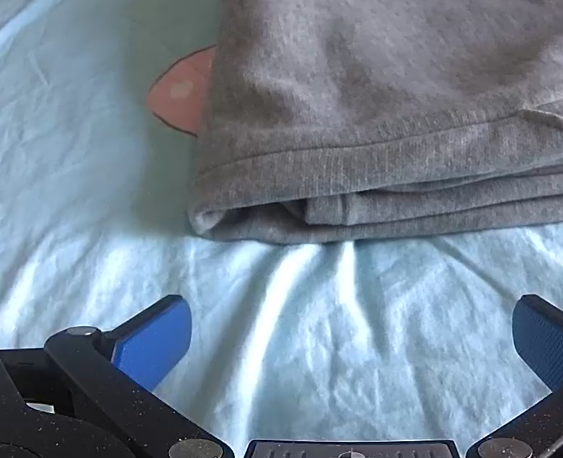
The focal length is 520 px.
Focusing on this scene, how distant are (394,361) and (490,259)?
0.07 metres

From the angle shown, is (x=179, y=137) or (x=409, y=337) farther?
(x=179, y=137)

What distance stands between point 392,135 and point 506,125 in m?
0.05

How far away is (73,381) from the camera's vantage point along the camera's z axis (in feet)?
0.27

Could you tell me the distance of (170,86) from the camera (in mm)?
294

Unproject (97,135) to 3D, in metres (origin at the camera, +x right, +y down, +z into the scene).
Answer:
(-0.102, -0.048, 0.272)

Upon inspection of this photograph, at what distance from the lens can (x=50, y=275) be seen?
0.710ft

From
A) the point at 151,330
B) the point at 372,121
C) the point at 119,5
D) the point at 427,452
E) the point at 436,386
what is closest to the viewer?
the point at 427,452

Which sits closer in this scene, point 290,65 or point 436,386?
point 436,386

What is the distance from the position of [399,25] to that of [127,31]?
0.625 ft

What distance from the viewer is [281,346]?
19.6cm

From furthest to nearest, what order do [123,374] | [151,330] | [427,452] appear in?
[151,330] > [123,374] > [427,452]

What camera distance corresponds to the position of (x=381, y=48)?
0.25 m

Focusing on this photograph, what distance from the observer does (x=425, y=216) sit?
21.8 centimetres

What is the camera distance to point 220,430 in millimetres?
174

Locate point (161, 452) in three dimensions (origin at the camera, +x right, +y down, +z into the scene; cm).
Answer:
(-1.7, 3.1, 6.7)

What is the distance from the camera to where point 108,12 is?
0.36 metres

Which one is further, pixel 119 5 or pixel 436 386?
pixel 119 5

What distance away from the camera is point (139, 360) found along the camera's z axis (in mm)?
114

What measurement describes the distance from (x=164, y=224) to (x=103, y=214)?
31 millimetres

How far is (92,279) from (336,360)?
4.23 inches

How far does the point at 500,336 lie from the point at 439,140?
8.1 centimetres

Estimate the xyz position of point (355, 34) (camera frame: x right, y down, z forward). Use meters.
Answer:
(0.036, -0.098, 0.252)
